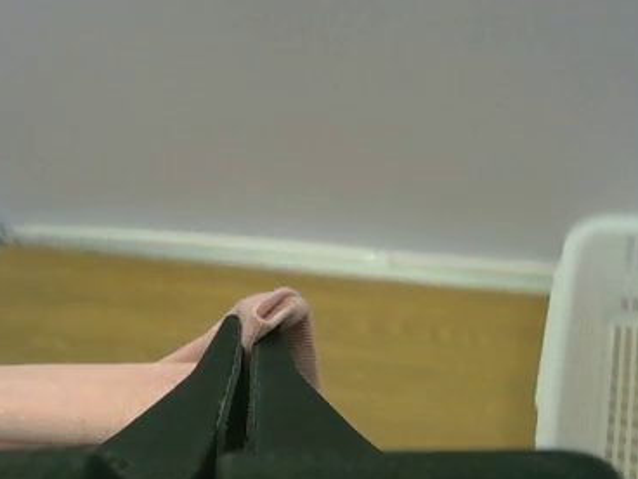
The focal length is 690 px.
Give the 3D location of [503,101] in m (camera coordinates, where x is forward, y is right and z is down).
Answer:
(0.617, 0.163, -0.122)

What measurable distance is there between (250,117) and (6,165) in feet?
1.347

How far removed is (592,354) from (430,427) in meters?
0.160

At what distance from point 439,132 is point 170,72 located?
0.923 ft

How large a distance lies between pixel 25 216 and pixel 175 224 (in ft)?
0.882

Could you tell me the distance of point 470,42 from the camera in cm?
58.5

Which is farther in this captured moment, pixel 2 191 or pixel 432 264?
pixel 2 191

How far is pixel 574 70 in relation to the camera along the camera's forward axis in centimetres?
57.5

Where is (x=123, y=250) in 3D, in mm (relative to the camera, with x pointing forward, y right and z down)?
(947, -274, 16)

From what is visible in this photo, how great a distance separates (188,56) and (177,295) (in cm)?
31.2

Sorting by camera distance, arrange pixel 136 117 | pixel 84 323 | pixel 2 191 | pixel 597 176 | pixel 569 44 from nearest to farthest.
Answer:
pixel 569 44 → pixel 597 176 → pixel 136 117 → pixel 84 323 → pixel 2 191

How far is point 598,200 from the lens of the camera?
0.665 meters

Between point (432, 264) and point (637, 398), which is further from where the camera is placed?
point (432, 264)

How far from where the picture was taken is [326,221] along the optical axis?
0.804 metres

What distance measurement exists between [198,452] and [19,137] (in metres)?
0.882

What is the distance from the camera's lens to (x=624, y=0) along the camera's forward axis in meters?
0.522

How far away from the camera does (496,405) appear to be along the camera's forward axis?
2.156 feet

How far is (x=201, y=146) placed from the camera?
77.5 centimetres

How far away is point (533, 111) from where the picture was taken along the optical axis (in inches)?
24.25

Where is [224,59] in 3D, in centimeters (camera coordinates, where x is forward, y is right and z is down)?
(67.4, -9.4, -17.7)

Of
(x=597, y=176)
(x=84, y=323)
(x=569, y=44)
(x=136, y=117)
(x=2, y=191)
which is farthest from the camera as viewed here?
(x=2, y=191)

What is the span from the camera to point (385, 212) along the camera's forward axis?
0.763m
